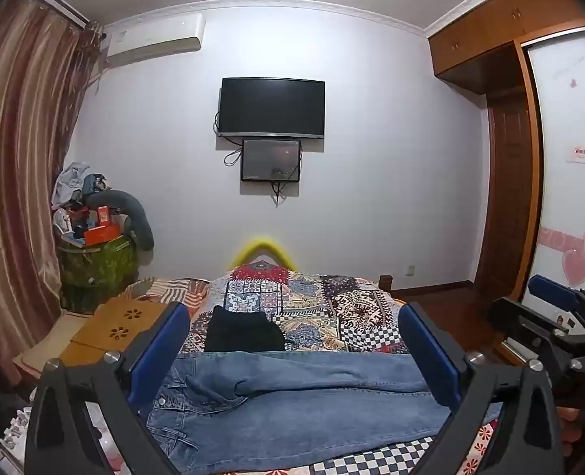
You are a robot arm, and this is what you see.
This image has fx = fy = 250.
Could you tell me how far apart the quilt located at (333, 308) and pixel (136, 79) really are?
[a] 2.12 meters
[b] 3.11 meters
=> a
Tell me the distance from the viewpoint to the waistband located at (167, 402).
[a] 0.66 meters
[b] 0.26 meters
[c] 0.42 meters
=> c
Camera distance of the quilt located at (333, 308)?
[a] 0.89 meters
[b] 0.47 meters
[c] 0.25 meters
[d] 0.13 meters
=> a
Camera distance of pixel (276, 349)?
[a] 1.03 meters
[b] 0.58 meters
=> b
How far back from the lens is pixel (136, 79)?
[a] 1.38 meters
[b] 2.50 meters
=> a
